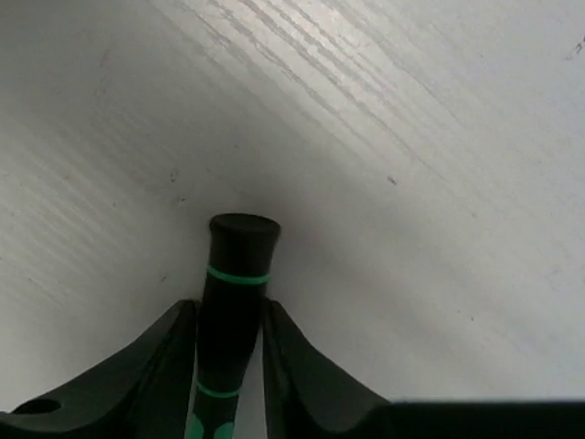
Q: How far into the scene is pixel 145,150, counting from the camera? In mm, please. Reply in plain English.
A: From the lens, pixel 145,150 is about 136 mm away.
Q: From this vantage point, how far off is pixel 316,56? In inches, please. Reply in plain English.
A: The camera is separated from pixel 316,56 by 5.3 in.
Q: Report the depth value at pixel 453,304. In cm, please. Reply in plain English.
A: The distance between the lens and pixel 453,304 is 15.3 cm.
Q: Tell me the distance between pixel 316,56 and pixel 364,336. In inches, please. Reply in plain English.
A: The estimated distance from pixel 364,336 to pixel 316,56 is 3.1 in.
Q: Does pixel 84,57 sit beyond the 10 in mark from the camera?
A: no
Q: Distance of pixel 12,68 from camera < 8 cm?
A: no
